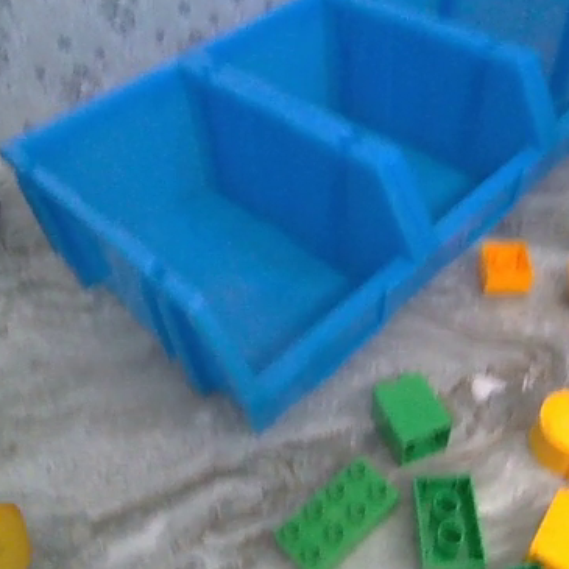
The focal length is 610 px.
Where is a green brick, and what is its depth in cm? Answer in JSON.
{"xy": [337, 518], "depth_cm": 32.3}
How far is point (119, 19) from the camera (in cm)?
55.6
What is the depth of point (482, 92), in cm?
47.0
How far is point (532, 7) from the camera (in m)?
0.56
